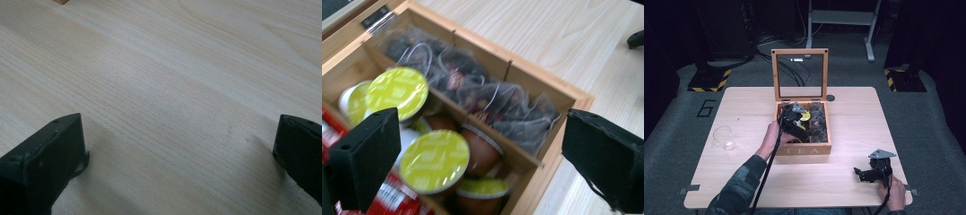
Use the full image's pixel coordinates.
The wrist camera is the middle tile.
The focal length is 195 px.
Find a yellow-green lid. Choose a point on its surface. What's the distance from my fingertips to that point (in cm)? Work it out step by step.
Where the fingertips would meet: at (480, 120), depth ~ 11.4 cm
Yellow-green lid: at (434, 160), depth ~ 14.5 cm
Ahead = object depth - fingertip depth = 14.5 - 11.4 = 3.1 cm
Right of the fingertips ~ -3.2 cm
Down from the fingertips ~ 3.2 cm
Total distance = sqrt(ahead**2 + right**2 + down**2) = sqrt(3.1**2 + (-3.2)**2 + 3.2**2) = 5.5 cm
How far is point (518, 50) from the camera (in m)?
0.291
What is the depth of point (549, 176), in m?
0.143
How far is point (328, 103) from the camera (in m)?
0.207
